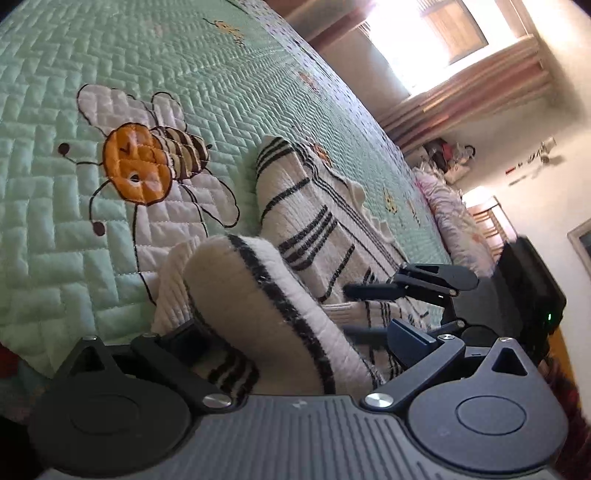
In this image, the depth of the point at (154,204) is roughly 15.6 centimetres.
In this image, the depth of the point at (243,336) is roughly 8.7 centimetres.
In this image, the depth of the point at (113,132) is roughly 14.6 centimetres.
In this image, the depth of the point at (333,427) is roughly 4.9 centimetres.
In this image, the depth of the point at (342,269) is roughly 28.7 centimetres.
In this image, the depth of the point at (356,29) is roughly 173.7 centimetres.
